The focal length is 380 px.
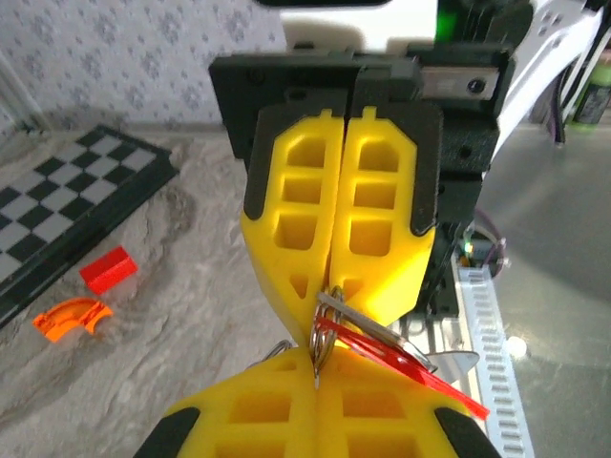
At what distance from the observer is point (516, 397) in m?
0.38

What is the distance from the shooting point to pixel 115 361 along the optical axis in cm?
42.6

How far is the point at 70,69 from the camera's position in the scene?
2.297 feet

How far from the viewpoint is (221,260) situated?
0.51 metres

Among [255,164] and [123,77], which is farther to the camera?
[123,77]

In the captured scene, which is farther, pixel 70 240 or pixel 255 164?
pixel 70 240

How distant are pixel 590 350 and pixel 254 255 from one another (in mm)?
464

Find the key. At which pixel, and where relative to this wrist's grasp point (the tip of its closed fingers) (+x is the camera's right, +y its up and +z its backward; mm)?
[382, 334], offset (15, 12, 11)

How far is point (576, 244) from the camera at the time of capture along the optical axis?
1.629ft

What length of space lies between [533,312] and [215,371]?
1.230 feet

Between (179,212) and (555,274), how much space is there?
20.76 inches

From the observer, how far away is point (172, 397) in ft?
1.30

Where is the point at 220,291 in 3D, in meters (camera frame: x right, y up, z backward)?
(-0.115, -0.079, -0.479)

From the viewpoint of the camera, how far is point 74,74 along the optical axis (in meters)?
0.71

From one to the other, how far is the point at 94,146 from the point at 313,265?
0.66 meters

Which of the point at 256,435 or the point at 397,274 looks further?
the point at 397,274

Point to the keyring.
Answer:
[323, 339]

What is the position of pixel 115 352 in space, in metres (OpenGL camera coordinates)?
(-0.228, -0.143, -0.433)

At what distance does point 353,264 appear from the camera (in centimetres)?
9.2
